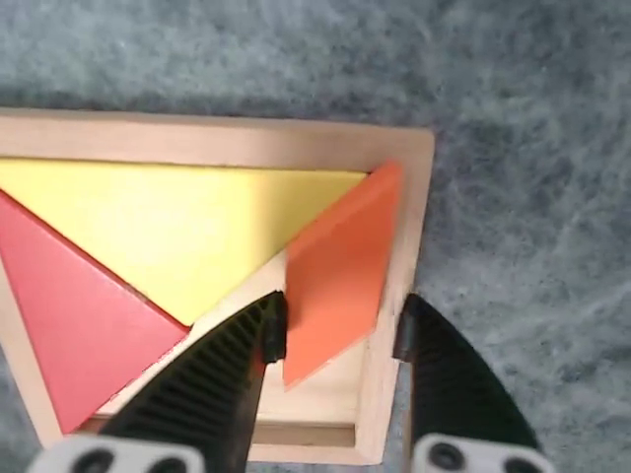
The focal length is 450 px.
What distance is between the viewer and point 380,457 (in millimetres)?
169

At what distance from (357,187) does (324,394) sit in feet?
0.281

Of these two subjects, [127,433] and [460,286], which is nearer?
[127,433]

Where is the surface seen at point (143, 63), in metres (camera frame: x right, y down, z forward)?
(-0.042, -0.042, 0.113)

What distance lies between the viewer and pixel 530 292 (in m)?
0.144

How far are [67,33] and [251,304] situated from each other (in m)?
0.082

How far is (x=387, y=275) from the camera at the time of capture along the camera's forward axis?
0.130 m

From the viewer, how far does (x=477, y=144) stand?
0.395ft

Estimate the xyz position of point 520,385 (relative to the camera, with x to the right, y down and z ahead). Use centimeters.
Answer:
(7.6, 5.6, 16.3)

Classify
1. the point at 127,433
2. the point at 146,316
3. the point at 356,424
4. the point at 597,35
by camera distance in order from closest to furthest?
the point at 127,433 → the point at 597,35 → the point at 146,316 → the point at 356,424

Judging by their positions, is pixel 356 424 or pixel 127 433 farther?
pixel 356 424

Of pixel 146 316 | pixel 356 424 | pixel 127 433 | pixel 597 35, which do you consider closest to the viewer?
pixel 127 433

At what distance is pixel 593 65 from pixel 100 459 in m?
0.134

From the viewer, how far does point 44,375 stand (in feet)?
0.480

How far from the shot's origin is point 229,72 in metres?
0.113

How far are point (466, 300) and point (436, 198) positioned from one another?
0.129 feet

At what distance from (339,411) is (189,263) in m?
0.083

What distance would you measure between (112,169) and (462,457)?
101 mm

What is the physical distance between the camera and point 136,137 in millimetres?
111

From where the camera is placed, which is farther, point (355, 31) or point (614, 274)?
point (614, 274)

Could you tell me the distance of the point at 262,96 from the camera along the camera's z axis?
11.6 cm

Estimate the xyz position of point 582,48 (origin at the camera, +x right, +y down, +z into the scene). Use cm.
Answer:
(6.5, -4.4, 10.7)

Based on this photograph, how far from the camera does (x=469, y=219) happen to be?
0.131 m
